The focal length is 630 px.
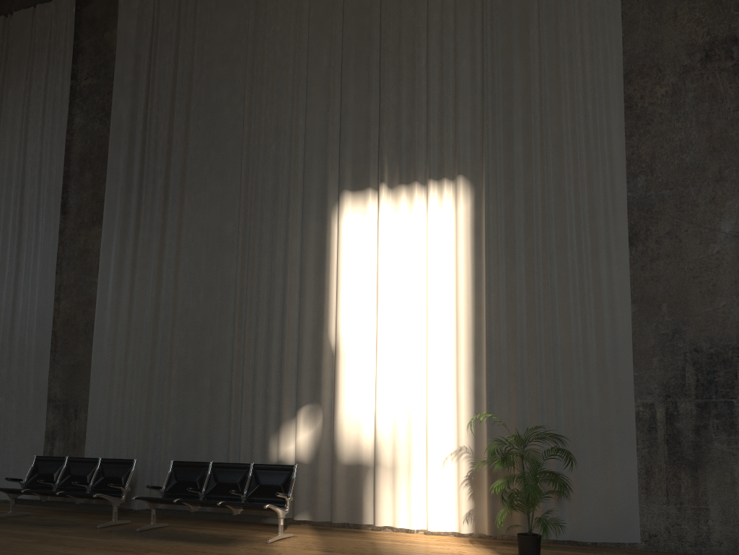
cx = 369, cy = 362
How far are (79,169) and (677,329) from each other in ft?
31.0

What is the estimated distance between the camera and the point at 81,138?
10685 mm

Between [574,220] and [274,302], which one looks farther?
[274,302]

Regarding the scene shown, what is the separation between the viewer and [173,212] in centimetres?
962

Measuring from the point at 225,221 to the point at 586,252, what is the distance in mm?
5019

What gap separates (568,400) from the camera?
7202 millimetres

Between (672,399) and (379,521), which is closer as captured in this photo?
(672,399)

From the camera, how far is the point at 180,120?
9688 millimetres

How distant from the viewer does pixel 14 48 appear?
37.2ft

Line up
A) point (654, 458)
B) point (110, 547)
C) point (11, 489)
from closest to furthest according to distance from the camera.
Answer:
point (110, 547) < point (654, 458) < point (11, 489)

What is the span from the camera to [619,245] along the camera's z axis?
7.20 meters

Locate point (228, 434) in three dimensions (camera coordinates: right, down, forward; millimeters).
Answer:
(-1963, 991, 8824)

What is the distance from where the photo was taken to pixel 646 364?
7.08m

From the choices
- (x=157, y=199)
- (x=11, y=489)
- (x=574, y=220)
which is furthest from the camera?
(x=157, y=199)

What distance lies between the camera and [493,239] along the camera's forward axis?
7.74 metres

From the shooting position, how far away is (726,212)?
6.97 metres

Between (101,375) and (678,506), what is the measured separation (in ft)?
26.6

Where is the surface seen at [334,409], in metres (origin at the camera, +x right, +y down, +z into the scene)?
(-0.45, 0.59, 8.17)

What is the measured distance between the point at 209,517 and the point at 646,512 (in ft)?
16.3

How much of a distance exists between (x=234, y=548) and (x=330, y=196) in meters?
4.72

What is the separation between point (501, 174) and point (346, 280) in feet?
7.70

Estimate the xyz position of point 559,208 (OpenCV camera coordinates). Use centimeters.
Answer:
(224, -183, 748)
